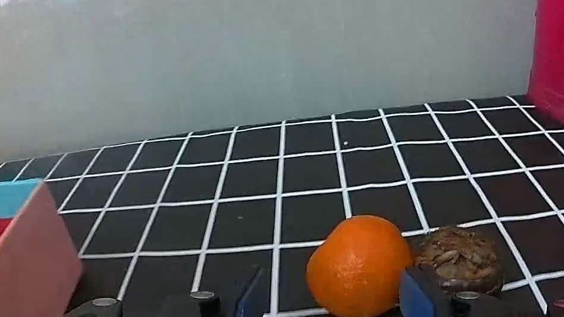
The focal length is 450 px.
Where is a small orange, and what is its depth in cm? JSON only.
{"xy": [354, 272], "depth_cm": 16.5}
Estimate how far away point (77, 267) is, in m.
0.209
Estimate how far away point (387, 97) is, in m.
0.395
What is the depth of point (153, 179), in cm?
29.8
